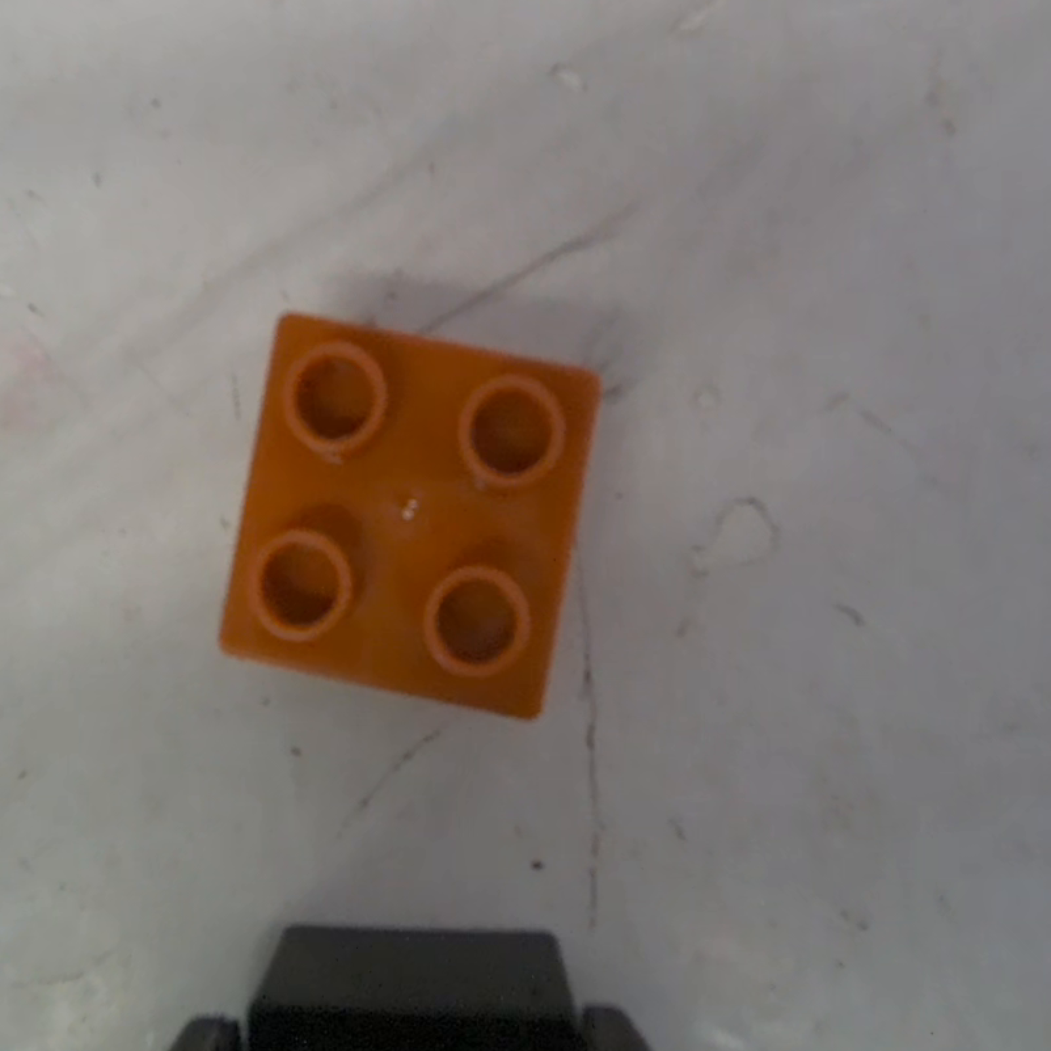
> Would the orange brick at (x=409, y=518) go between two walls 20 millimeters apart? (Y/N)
N
